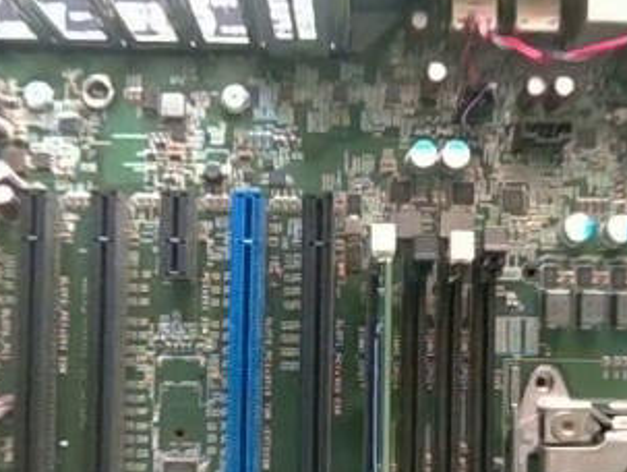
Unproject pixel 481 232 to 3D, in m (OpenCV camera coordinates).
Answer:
(0.050, -0.001, 0.244)

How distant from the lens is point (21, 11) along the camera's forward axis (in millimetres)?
233

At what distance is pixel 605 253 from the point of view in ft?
0.794

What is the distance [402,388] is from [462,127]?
80mm

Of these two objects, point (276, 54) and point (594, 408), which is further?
point (276, 54)

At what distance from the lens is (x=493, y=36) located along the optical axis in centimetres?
24.1

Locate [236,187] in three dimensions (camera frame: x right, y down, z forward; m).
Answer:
(-0.023, -0.014, 0.247)

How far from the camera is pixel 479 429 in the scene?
233mm

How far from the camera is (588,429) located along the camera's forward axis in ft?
0.759

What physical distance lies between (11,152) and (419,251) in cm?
12.5

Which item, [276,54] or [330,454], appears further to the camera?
[276,54]

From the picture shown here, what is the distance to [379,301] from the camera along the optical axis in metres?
0.235

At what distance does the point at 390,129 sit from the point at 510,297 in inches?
2.43

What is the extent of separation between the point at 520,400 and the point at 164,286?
11.1 centimetres

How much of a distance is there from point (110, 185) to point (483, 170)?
0.112 m

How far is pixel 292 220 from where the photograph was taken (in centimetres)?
24.7

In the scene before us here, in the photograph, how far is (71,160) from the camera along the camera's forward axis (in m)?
0.251

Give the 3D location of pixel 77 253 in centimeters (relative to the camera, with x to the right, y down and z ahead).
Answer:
(-7.0, 0.6, 24.7)

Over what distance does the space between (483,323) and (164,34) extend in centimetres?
12.4

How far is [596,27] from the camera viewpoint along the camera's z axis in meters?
0.228

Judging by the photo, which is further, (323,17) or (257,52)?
(257,52)
